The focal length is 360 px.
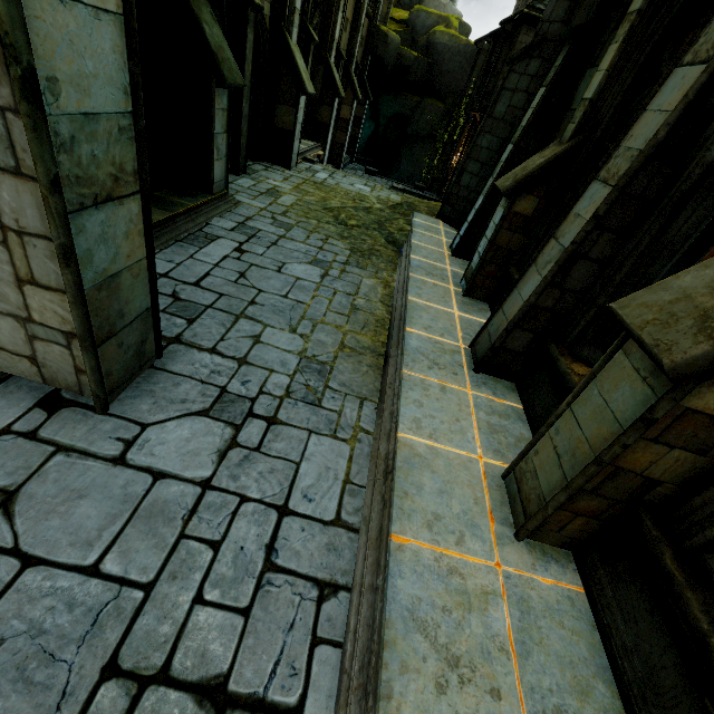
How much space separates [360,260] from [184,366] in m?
5.02

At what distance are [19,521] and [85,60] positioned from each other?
3.14m

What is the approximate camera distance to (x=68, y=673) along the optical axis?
2072mm

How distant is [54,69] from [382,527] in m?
3.83

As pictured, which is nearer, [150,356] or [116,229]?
[116,229]

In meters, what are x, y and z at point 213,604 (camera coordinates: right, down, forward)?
(-1.00, 1.73, 2.50)

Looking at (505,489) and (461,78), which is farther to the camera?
(461,78)

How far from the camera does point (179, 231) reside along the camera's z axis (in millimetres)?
6746

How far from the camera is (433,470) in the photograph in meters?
3.56

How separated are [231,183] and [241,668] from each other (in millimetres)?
10706

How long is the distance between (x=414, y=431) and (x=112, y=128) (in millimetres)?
3680

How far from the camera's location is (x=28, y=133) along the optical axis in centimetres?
203

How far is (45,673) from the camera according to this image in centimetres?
205

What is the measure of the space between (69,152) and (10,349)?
6.84 feet

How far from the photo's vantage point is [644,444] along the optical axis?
2.42m

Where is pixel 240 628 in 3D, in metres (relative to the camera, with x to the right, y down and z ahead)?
(-0.80, 1.85, 2.44)

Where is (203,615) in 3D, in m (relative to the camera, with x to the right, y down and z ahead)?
(-1.05, 1.76, 2.44)

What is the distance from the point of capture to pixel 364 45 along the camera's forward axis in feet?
80.5

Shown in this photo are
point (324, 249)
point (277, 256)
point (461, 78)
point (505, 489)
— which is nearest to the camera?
point (505, 489)

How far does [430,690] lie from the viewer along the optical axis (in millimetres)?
2209

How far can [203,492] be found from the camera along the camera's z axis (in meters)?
3.09

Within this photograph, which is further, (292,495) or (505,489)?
(505,489)

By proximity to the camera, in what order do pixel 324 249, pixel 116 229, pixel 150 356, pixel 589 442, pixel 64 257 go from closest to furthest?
pixel 64 257
pixel 589 442
pixel 116 229
pixel 150 356
pixel 324 249
